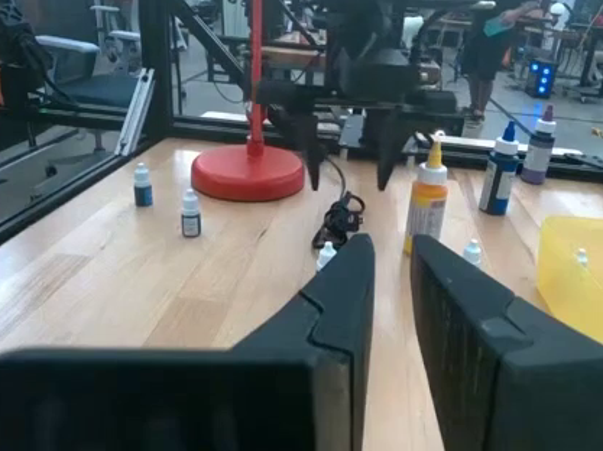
the small bottle @ (x=190, y=203) horizontal side vs hand: Left
the small bottle @ (x=190, y=203) z distance from camera: 19 inches
